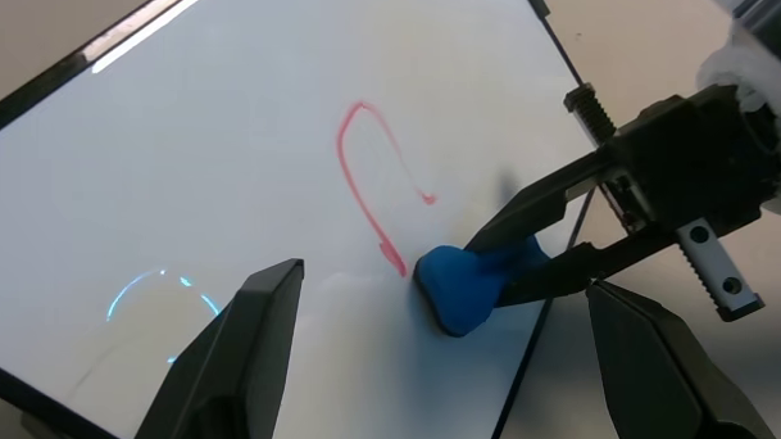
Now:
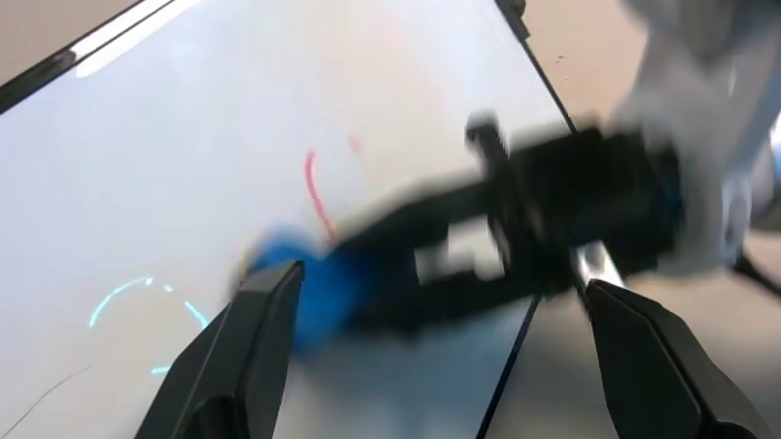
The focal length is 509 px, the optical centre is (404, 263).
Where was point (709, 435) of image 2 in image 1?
on the gripper
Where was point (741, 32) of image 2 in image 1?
out of view
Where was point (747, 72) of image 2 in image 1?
out of view
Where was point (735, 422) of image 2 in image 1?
on the gripper
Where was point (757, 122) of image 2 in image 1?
out of view
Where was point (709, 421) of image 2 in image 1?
on the gripper
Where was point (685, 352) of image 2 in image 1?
on the gripper
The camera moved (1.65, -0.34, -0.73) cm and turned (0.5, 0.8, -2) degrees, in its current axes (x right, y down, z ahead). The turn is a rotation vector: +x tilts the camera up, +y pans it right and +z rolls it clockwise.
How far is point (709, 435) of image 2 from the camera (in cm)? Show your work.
Same point in image 1: it moves with the camera, so can't triangulate
Depth ≈ 7.7 cm
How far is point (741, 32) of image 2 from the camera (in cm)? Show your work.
Same point in image 1: out of view, so can't triangulate
Depth ≈ 12.8 cm
